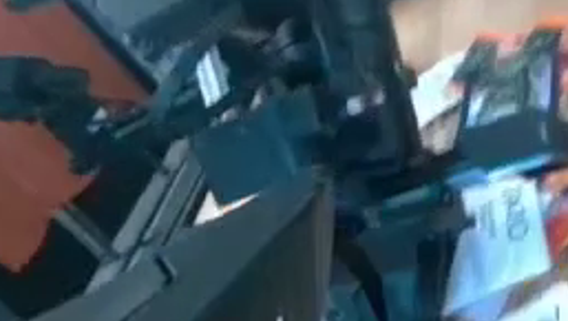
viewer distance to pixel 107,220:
3272 mm
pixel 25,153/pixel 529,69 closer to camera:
pixel 529,69
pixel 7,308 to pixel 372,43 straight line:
2785 mm
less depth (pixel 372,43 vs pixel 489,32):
pixel 372,43
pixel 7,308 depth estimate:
2859 mm
